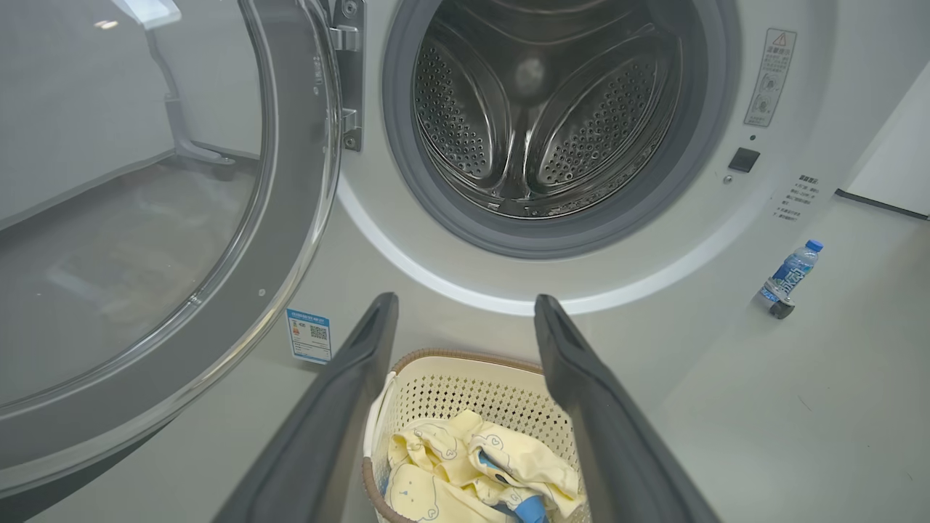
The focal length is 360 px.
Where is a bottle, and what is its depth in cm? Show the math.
Position in the image: (795, 267)
Opposite edges: (767, 298), (818, 241)
Size in the image = √((818 - 767)² + (298 - 241)²) = 76 px
Actual size ≈ 21.0 cm
Depth = focal length · actual size / size in the image = 360 · 21.0 / 76 = 99.5 cm
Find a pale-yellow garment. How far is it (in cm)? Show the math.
Position in the image: (440, 445)
Opposite edges: (391, 467), (566, 462)
Size in the image = √((566 - 391)² + (467 - 462)²) = 175 px
Actual size ≈ 21.8 cm
Depth = focal length · actual size / size in the image = 360 · 21.8 / 175 = 44.8 cm
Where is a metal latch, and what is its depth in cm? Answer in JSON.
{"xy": [346, 31], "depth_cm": 31.5}
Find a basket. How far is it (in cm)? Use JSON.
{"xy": [440, 382], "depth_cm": 52.3}
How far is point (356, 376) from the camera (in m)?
0.082
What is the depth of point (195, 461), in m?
0.452
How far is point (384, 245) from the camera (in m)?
0.442
